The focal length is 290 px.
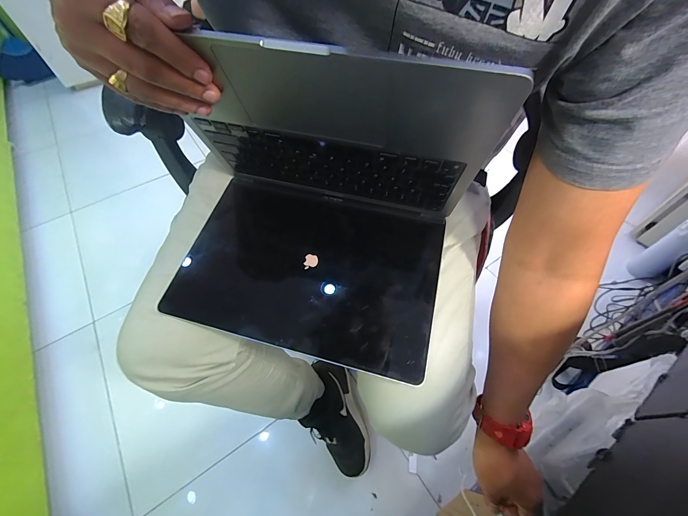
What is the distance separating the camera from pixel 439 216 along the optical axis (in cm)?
37.2

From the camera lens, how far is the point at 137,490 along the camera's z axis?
0.71 m

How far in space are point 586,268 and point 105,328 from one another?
4.097 feet

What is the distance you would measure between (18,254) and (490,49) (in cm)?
160.1

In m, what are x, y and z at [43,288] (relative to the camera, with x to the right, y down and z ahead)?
(-1.004, 0.101, 0.969)

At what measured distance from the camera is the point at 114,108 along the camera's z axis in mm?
403

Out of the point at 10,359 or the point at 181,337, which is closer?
the point at 181,337

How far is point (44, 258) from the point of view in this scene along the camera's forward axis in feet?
3.43

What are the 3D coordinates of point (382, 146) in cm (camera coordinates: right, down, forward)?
(3.5, -10.2, 26.4)

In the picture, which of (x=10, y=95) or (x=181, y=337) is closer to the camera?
(x=181, y=337)

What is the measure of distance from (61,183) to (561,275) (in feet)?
6.04

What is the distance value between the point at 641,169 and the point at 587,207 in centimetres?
4.0

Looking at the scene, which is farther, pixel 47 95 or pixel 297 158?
pixel 47 95

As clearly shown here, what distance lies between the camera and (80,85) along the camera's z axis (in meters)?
1.95

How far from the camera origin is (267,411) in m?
0.53

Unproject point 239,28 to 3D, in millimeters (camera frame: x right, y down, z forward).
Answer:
(-94, -207, 261)

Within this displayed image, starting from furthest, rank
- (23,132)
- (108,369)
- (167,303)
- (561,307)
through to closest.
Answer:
1. (23,132)
2. (108,369)
3. (167,303)
4. (561,307)

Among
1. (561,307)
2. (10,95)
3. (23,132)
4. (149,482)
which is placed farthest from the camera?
(10,95)

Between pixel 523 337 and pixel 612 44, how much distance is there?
26.6 centimetres

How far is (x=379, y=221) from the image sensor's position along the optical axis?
378mm

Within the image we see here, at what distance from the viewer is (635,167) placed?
20.9cm

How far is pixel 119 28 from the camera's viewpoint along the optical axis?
0.19 m

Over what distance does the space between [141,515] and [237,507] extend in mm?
216
